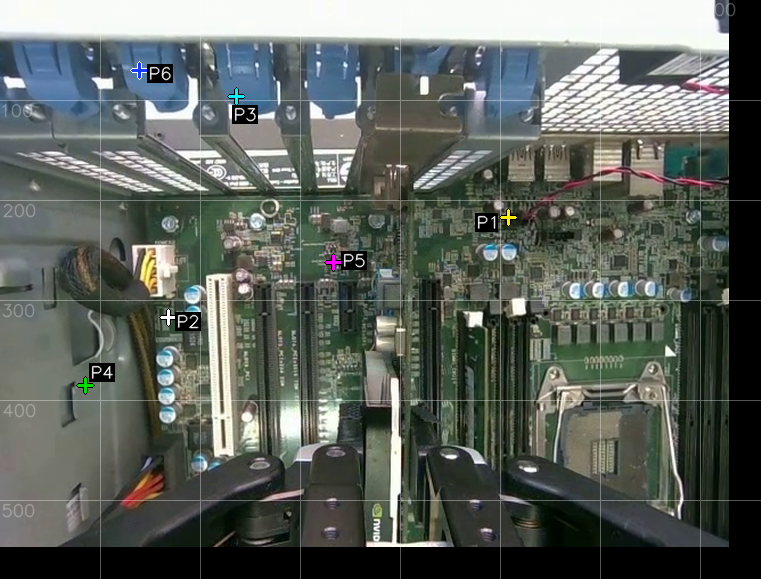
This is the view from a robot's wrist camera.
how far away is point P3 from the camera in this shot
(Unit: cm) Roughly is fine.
roughly 10 centimetres
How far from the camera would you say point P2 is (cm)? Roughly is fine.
roughly 22 centimetres
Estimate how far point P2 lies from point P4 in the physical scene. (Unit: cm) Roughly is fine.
roughly 5 centimetres
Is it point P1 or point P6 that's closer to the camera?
point P6
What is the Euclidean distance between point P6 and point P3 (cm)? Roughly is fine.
roughly 2 centimetres
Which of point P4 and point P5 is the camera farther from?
point P5
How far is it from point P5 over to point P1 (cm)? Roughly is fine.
roughly 9 centimetres
